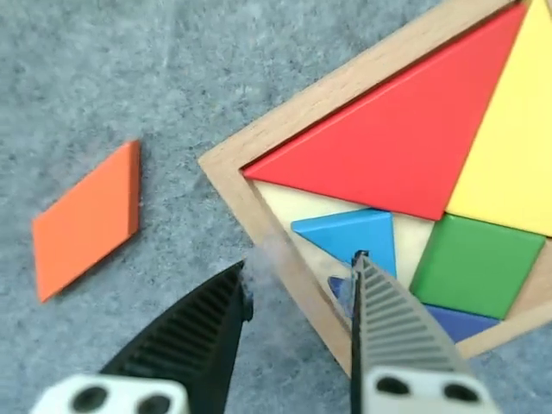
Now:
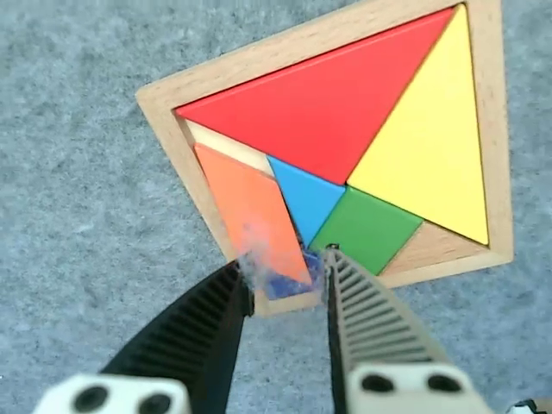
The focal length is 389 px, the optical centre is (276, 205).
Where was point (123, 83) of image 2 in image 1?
[185, 156]
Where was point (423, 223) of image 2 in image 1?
[546, 242]
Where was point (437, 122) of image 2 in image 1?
[537, 120]
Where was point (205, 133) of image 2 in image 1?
[276, 191]
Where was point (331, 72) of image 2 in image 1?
[408, 90]
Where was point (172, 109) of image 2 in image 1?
[240, 169]
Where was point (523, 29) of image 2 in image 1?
out of view
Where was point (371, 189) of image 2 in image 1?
[477, 212]
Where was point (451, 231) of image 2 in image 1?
out of view
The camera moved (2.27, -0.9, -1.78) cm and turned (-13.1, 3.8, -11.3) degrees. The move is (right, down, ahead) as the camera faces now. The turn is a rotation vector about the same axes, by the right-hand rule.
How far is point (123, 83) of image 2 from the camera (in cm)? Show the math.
Same point in image 1: (185, 156)
Lens distortion: small
With the camera's turn undone = (185, 156) rotated by (13.1, -3.8, 11.3) degrees = (172, 39)
Disparity in x = 172 - 123 = 49 px
Pixels from centre = 172 - 276 = -104 px
Depth = (focal length * move right - pixels from centre * move ahead) / disparity = (389 * 2.27 - (-104) * (-1.78)) / 49 = (883.03 - 185.12) / 49 = 697.91 / 49 = 14.2 cm
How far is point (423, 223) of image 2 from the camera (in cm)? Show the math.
Same point in image 1: (546, 242)
Lens distortion: small
With the camera's turn undone = (546, 242) rotated by (13.1, -3.8, 11.3) degrees = (504, 201)
Disparity in x = 504 - 423 = 81 px
Pixels from centre = 504 - 276 = 228 px
Depth = (focal length * move right - pixels from centre * move ahead) / disparity = (389 * 2.27 - 228 * (-1.78)) / 81 = (883.03 - (-405.84)) / 81 = 1288.87 / 81 = 15.9 cm
